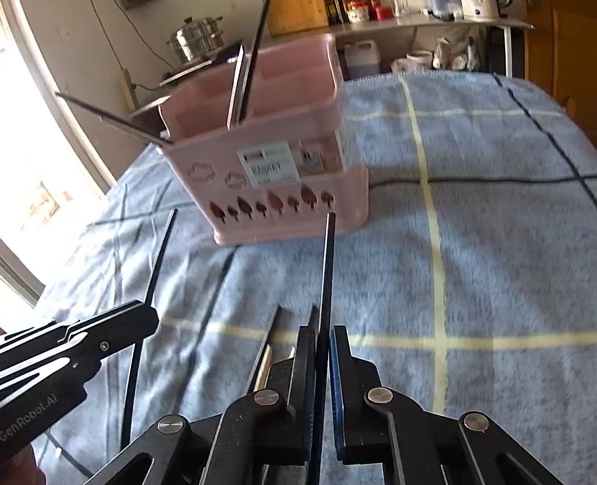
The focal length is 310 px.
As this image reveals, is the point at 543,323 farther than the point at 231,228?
No

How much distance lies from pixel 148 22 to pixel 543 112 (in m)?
1.941

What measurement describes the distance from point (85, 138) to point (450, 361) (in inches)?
62.47

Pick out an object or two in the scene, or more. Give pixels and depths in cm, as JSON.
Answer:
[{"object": "table", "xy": [520, 247], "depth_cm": 17.8}]

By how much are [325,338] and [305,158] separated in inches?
5.27

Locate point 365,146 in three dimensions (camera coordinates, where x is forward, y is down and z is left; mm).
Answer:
(329, -108, -74)

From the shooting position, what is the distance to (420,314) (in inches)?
6.97

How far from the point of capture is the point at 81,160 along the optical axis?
3.921 feet

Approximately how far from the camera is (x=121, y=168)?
1.363 metres

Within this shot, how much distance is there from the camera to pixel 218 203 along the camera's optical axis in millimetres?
259

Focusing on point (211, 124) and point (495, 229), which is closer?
point (495, 229)

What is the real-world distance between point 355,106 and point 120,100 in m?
1.418

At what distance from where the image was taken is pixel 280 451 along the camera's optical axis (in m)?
0.062

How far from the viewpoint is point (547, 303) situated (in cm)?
14.5

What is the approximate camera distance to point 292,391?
3.19 inches

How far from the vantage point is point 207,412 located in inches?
6.93

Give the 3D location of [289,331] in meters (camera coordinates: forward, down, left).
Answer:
(0.201, 0.060, 0.007)

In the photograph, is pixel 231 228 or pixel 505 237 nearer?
pixel 505 237
